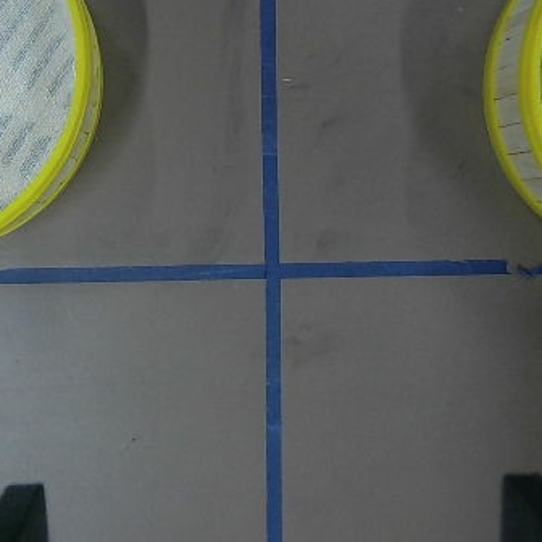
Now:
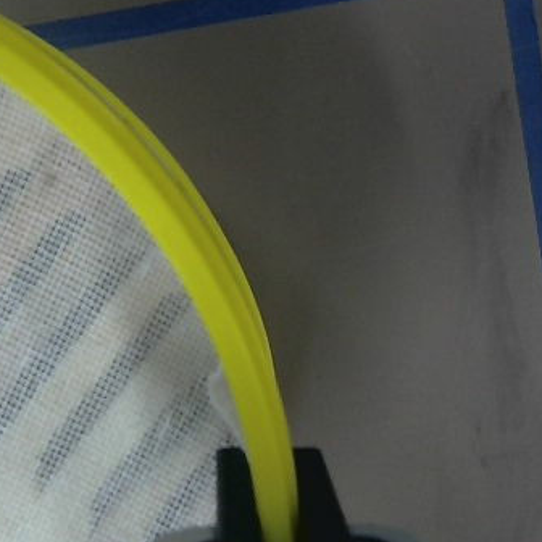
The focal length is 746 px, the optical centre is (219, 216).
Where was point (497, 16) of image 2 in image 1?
out of view
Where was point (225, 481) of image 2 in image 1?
on the gripper
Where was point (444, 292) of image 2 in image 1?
[206, 74]
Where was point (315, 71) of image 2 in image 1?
out of view
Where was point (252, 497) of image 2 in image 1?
on the gripper
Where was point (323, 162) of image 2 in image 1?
out of view
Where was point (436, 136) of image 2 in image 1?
out of view
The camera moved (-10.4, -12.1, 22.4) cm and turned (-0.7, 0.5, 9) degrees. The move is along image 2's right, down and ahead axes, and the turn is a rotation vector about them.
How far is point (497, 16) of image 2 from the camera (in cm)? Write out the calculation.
Match in image 1: out of view, so can't triangulate
Depth by eye ≈ 25.2 cm
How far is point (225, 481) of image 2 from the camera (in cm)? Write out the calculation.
Match in image 1: it moves with the camera, so can't triangulate
Depth by eye ≈ 14.2 cm
